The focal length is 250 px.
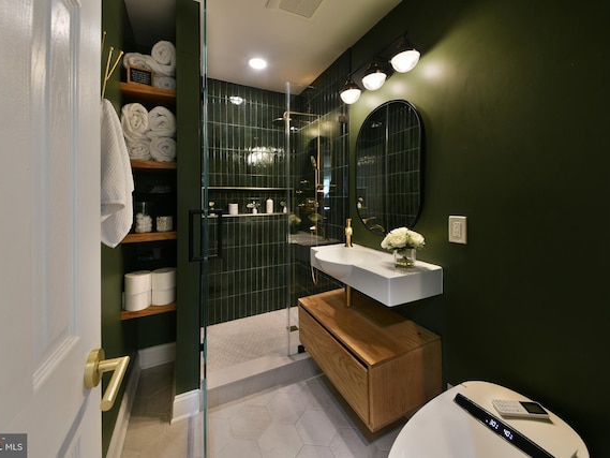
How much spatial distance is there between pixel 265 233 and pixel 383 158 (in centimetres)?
156

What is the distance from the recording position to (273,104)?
9.15 ft

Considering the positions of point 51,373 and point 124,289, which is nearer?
point 51,373

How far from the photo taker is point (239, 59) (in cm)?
213

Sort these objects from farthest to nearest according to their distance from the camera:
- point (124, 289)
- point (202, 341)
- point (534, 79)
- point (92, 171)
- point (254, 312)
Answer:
point (254, 312) > point (124, 289) > point (202, 341) > point (534, 79) > point (92, 171)

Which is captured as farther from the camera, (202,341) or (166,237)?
(166,237)

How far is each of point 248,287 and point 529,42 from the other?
8.88 feet

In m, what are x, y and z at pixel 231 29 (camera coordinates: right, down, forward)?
(-0.54, -1.44, 1.77)

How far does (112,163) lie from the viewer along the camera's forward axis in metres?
0.88

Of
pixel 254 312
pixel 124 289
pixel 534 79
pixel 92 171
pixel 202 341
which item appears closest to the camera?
pixel 92 171

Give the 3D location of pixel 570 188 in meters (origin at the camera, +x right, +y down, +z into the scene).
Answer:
(0.98, -0.15, 0.96)

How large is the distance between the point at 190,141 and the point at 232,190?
1.17m

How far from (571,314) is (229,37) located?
2524mm

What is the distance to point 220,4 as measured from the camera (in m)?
1.55

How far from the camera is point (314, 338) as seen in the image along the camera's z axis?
1724 millimetres

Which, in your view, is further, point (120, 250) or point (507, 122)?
point (120, 250)

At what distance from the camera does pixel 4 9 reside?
27 centimetres

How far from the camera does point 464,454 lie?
865mm

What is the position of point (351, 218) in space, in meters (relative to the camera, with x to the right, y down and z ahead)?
(0.39, -0.09, 2.17)

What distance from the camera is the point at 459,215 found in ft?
4.38

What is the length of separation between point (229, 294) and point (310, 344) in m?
1.22

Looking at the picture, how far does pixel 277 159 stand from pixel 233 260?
124 cm

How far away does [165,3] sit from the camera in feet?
5.23
